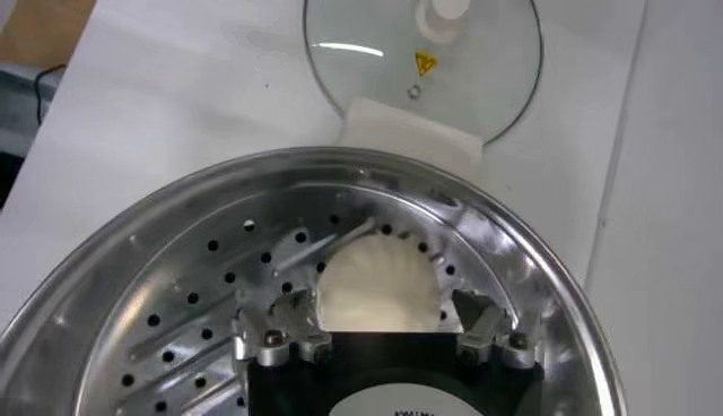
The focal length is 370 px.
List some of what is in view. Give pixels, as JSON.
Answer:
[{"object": "baozi", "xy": [376, 283]}]

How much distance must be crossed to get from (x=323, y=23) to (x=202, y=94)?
153 mm

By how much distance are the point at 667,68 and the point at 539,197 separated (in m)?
0.259

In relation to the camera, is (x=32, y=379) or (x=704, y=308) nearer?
(x=32, y=379)

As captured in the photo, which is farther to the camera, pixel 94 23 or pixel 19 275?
pixel 94 23

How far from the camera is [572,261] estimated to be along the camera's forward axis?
1.437 ft

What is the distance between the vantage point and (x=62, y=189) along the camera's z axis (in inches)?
13.80

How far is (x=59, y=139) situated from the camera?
1.164 ft

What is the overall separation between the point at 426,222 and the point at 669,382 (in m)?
0.416

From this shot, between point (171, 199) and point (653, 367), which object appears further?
point (653, 367)

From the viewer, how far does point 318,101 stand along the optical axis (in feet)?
1.318

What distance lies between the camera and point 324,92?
0.403 m

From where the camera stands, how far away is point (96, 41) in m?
0.370

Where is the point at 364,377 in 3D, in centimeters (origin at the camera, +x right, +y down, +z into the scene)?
(-0.1, 6.3, 13.9)

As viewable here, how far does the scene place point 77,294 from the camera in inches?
6.56

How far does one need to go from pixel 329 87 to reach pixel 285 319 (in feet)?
0.980

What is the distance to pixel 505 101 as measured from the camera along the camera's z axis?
1.436 feet

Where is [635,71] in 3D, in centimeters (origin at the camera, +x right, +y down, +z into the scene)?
(35.1, -17.9, 47.7)
